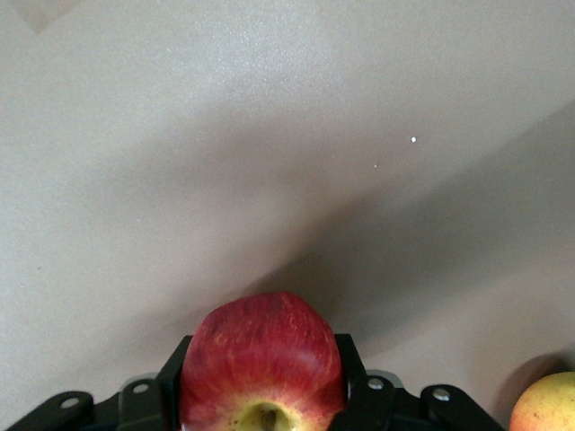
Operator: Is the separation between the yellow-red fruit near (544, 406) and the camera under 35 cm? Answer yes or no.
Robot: Yes
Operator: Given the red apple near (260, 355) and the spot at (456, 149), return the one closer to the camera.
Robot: red apple near (260, 355)
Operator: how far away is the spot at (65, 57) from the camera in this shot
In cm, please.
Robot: 13.5
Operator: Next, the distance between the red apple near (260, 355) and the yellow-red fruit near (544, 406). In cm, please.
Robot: 15.2
